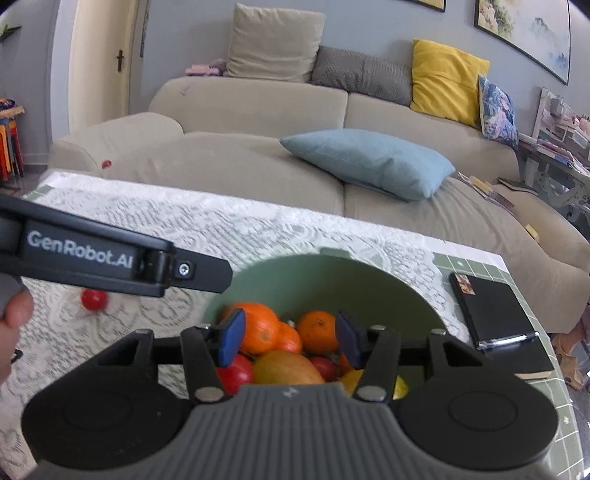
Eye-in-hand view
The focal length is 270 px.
Question: For the log: distance between the green bowl at (332,273) and pixel (278,171)? No need to be exact.
Answer: Approximately 0.50 m.

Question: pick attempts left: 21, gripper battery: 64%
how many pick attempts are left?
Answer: There are 21 pick attempts left.

Question: What depth would a depth sensor at the camera report for the green bowl at (332,273)? No need to be exact.
Answer: Approximately 0.27 m.

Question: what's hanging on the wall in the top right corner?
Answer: It's a framed picture.

Question: If you measured straight from pixel (418,147) to the black notebook at (494,314) with a ruler, what would you get? No need to be exact.
Answer: Approximately 0.58 m.

Question: For this image, is the loose red fruit at (94,299) less than 0.4 m away from the camera?
Answer: Yes.

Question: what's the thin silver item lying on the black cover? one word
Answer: Pen

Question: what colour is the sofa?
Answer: The sofa is beige.

